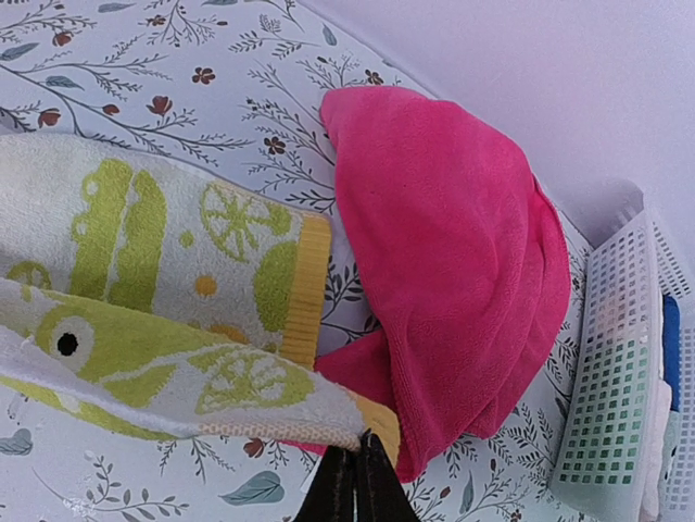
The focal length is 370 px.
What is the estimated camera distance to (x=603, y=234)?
40.2 cm

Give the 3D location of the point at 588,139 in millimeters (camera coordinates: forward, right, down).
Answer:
(318, 249, -124)

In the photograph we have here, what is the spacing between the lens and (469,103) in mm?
345

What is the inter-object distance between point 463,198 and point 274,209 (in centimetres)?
12.1

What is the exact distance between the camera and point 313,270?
205 millimetres

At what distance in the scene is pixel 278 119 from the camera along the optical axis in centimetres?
23.8

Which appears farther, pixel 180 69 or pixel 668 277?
pixel 668 277

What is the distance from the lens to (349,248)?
0.765ft

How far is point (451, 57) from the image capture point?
0.31 meters

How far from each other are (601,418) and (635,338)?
72 mm

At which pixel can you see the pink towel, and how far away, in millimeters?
[457,261], 234 millimeters

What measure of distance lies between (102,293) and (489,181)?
26.2 cm

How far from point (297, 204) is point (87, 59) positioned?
0.18 metres

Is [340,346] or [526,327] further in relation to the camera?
[526,327]

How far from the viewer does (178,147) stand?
0.20 m

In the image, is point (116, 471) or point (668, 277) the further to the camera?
point (668, 277)

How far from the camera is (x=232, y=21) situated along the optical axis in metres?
0.24

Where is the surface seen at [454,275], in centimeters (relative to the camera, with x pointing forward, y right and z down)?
(23.2, 6.8, 1.1)
